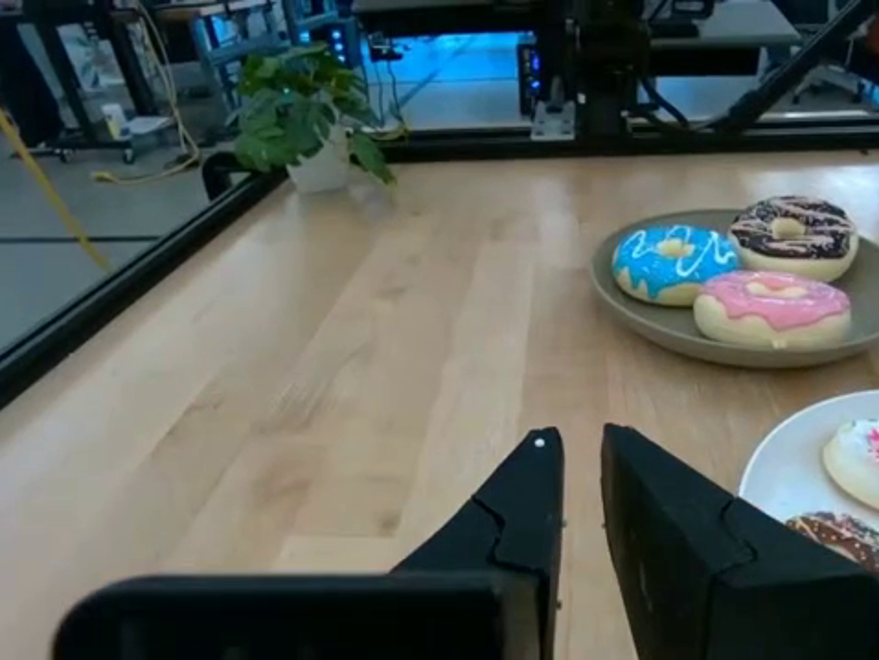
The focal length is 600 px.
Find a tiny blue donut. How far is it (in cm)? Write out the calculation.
Position in the image: (672, 256)
Edges: (613, 265), (738, 265)
Span in the image = 738 − 613 = 125 px
Physical span ≈ 8.1 cm
Distance from the camera = focal length × physical span / span in the image = 600 × 8.1 / 125 = 38.9 cm
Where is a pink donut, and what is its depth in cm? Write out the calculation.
Position in the image: (765, 309)
Edges: (696, 306), (848, 314)
Span in the image = √((848 − 696)² + (314 − 306)²) = 152 px
Physical span ≈ 7.8 cm
Distance from the camera = focal length × physical span / span in the image = 600 × 7.8 / 152 = 30.8 cm
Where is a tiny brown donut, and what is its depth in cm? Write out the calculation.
Position in the image: (795, 232)
Edges: (732, 225), (857, 245)
Span in the image = √((857 − 732)² + (245 − 225)²) = 127 px
Physical span ≈ 8.0 cm
Distance from the camera = focal length × physical span / span in the image = 600 × 8.0 / 127 = 37.8 cm
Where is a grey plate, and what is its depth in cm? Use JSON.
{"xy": [876, 282], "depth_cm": 37.8}
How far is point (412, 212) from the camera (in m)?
0.568
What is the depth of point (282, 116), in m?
0.557
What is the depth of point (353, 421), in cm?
31.6
